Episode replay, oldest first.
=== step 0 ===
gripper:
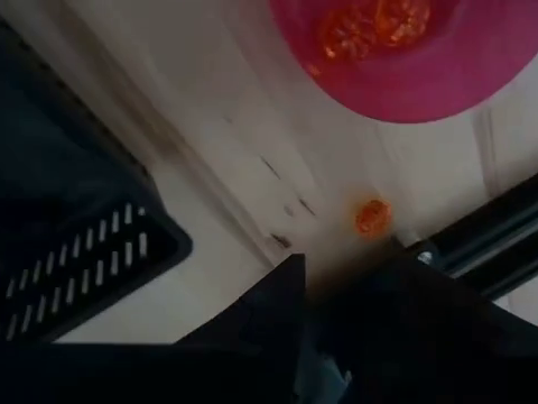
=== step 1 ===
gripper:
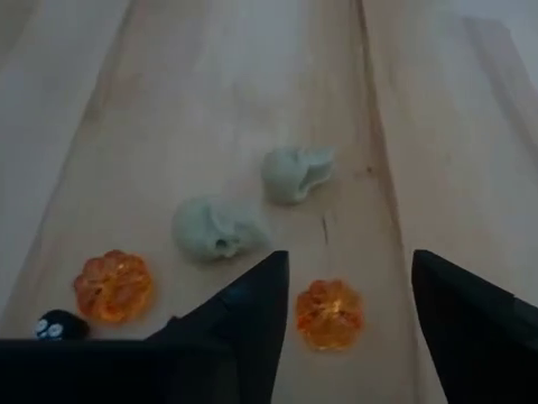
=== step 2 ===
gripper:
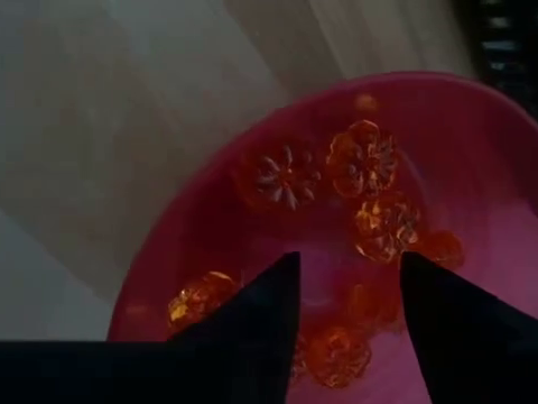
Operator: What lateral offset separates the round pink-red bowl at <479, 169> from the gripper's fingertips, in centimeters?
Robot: Right by 3.9 cm.
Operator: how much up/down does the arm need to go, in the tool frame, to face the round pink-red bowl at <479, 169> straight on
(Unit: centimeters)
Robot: Up by 2.7 cm.
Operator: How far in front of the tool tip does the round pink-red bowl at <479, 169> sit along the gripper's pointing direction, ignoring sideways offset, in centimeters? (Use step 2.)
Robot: Approximately 1.0 cm.
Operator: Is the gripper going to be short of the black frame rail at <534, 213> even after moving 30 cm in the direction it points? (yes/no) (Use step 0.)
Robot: No.
